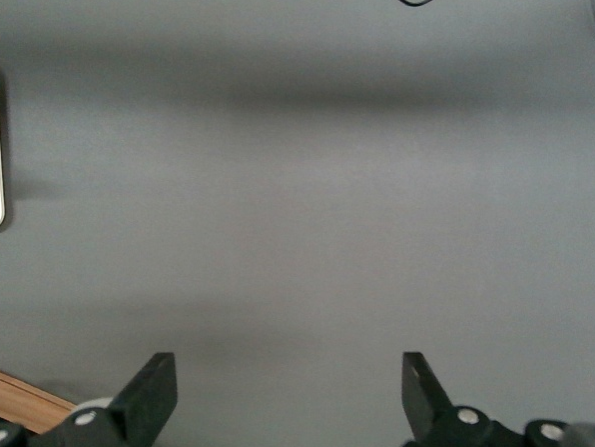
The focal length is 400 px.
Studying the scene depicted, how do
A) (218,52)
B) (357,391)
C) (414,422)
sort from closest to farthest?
(414,422)
(218,52)
(357,391)

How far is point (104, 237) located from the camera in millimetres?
598

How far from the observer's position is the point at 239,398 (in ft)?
2.093

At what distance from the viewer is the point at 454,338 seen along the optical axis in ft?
2.048

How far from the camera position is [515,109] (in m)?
0.573

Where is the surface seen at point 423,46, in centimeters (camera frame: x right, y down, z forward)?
(18.0, -25.2, 56.0)

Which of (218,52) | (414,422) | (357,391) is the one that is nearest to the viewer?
(414,422)

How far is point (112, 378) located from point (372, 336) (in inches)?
16.39

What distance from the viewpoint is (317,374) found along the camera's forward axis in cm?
63.1

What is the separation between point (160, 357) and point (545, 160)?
628 millimetres

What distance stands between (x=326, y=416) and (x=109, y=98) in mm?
585

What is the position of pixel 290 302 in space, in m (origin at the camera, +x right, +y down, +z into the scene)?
(-0.011, 0.122, 0.613)

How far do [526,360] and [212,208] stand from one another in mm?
554

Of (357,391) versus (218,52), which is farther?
(357,391)

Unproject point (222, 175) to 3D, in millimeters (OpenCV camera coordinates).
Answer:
(-111, -71, 587)

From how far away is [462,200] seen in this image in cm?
59.0

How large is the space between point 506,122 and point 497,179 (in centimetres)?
8.3

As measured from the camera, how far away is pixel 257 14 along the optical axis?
55.8 cm

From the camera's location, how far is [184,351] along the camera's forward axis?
0.635 meters

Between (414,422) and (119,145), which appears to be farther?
(119,145)

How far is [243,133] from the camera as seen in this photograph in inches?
22.81

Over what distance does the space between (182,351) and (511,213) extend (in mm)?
554

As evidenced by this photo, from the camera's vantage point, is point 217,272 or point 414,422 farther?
point 217,272
